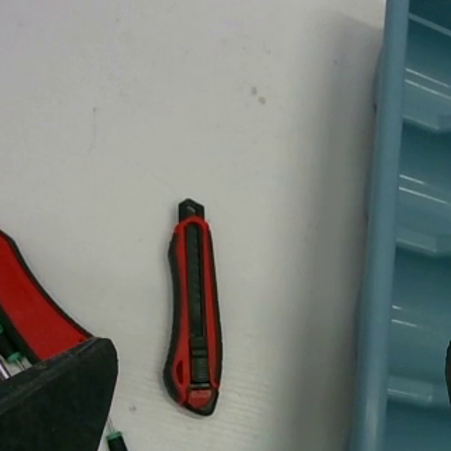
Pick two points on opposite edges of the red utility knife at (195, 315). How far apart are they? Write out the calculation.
True size ≈ 15.2 cm
Edge pixels: (191, 410), (200, 204)
Apparent size = sqrt((200 - 191)^2 + (410 - 204)^2) = 206 px
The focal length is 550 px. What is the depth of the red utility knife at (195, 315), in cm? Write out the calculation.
Distance = focal length * true size / apparent size = 550 * 15.2 / 206 = 40.6 cm
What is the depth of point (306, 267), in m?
0.449
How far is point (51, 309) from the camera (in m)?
0.352
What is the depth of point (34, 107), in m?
0.407
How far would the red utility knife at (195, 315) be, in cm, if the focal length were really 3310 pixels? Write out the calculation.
Distance = focal length * true size / apparent size = 3310 * 15.2 / 206 = 244.2 cm
